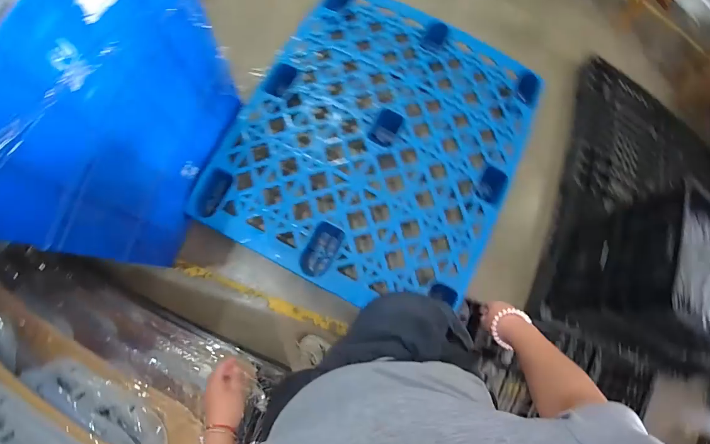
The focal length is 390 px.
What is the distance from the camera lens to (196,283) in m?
1.322

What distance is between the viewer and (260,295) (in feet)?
4.401

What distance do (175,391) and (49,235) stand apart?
1.438 feet

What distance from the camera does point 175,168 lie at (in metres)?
1.114

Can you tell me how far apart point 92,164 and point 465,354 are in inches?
31.20

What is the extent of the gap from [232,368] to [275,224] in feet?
2.526

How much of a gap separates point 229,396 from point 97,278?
1.029 m

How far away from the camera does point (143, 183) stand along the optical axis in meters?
0.936

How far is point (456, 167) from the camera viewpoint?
1338 mm

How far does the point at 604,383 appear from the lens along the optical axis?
1.261m

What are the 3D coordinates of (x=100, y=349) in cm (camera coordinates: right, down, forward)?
(-54.7, 26.8, 67.6)

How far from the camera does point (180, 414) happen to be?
23.55 inches

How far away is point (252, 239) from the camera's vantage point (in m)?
1.271

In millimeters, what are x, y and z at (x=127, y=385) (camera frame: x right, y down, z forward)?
(-429, 305, 598)

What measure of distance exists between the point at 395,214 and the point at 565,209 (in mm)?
675

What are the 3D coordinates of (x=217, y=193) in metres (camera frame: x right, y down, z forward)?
(-0.511, -0.113, 1.390)

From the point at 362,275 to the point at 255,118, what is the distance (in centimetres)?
66.8

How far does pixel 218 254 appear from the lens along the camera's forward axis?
1.360m
